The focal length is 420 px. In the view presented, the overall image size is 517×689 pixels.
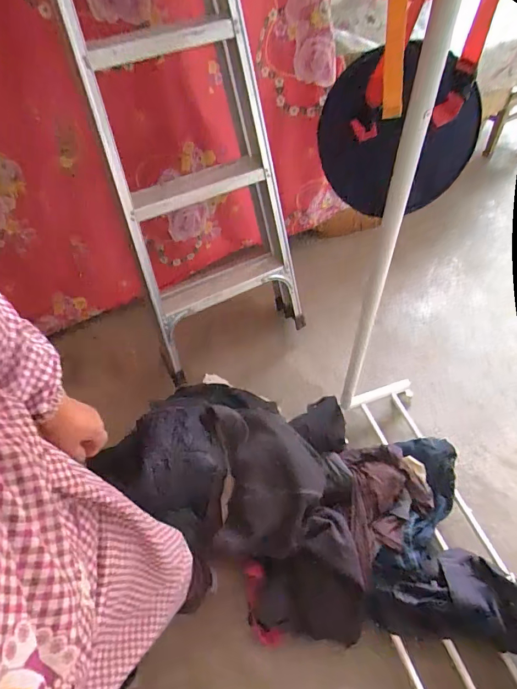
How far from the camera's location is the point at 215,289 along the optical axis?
1.351 m

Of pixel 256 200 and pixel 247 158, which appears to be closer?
pixel 247 158

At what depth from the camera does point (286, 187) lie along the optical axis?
1.858m

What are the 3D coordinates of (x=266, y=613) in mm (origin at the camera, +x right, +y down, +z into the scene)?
(20, 669, 1044)

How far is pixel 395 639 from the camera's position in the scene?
3.174 feet

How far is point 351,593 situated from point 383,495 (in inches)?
9.58

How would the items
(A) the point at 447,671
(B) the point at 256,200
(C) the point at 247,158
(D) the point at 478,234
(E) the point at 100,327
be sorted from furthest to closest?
(D) the point at 478,234 → (E) the point at 100,327 → (B) the point at 256,200 → (C) the point at 247,158 → (A) the point at 447,671

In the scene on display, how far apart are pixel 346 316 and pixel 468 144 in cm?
100.3

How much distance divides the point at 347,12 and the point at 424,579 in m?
2.284

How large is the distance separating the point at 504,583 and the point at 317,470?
0.468 m

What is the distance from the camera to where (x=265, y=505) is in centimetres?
107.8

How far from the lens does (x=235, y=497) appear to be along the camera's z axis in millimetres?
1078

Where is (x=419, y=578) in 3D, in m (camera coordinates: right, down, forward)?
(0.378, 0.549, 0.982)

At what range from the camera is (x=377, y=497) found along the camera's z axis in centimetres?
106.4

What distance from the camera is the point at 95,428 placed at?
591 millimetres

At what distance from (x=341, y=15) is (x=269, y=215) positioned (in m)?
1.115

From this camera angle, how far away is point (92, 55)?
3.136ft

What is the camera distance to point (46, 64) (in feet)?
3.236

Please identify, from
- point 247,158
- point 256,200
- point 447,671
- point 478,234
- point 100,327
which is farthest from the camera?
point 478,234

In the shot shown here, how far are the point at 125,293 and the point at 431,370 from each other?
4.080 ft

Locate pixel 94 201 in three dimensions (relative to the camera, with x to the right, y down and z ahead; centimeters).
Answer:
(-54.6, -47.8, 140.2)

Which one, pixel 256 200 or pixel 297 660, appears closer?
pixel 297 660

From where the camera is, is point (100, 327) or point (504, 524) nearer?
point (504, 524)
